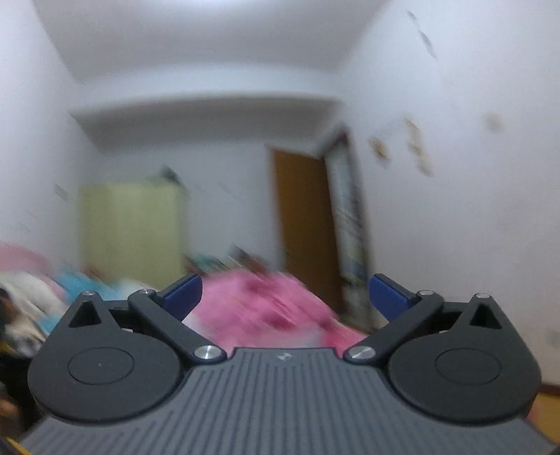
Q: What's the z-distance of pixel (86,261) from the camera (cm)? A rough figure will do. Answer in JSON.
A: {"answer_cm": 222}
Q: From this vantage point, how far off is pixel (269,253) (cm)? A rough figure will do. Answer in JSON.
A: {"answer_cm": 300}
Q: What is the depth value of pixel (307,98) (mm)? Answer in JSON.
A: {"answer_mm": 2475}
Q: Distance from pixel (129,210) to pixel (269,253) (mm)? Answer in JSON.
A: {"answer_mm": 1669}
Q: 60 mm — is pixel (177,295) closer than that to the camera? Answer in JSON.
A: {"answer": false}
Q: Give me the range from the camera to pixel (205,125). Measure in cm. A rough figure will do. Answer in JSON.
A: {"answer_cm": 305}
